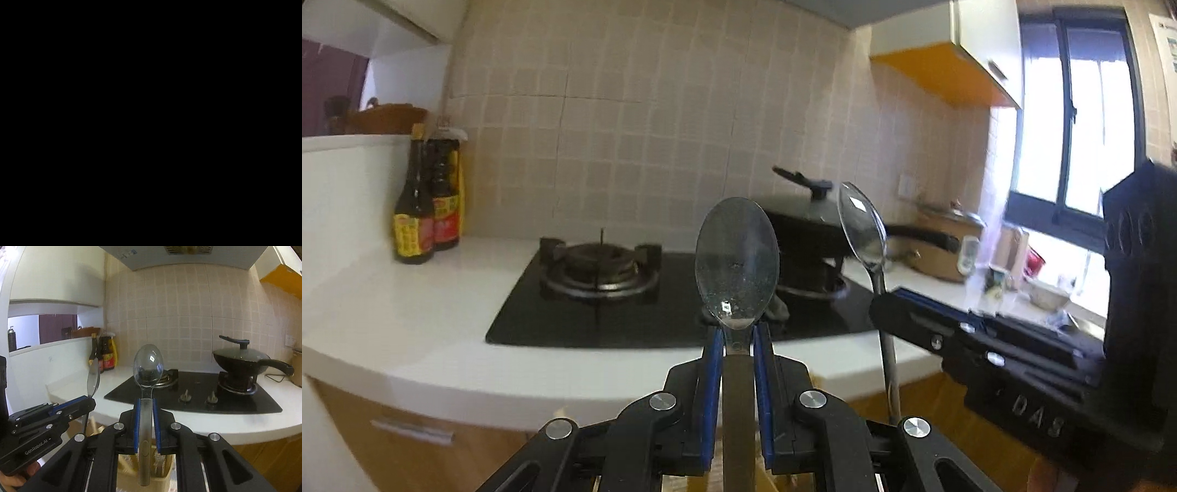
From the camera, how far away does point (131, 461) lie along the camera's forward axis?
247mm

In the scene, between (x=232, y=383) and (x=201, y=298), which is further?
(x=201, y=298)

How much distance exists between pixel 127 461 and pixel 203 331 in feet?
2.639

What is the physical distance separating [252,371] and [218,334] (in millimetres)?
423

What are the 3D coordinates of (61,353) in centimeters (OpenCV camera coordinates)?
(-51.3, -9.5, 60.1)

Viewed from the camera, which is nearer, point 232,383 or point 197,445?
point 197,445

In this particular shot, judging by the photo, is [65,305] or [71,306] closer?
[65,305]

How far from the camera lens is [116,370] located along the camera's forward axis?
88.9cm

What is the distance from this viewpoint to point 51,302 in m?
0.498

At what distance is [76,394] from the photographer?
1.665 ft

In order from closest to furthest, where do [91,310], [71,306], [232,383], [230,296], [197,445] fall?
[197,445], [232,383], [230,296], [71,306], [91,310]

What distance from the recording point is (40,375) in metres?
0.470

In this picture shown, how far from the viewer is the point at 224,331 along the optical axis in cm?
71.3

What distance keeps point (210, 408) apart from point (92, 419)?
419 mm

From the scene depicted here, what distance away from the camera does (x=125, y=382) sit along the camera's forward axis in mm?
640

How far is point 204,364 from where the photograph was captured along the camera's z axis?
81.3cm

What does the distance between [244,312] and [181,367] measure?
610 millimetres

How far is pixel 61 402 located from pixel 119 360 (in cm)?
60.9

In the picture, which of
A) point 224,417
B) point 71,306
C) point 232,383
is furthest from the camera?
point 71,306

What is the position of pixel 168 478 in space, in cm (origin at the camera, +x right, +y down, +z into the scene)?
(3.1, 18.3, 15.3)

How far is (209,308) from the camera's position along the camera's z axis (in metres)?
0.705

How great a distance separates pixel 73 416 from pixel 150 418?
85 mm

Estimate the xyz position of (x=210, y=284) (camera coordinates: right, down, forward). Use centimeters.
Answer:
(40.5, -56.3, 64.8)
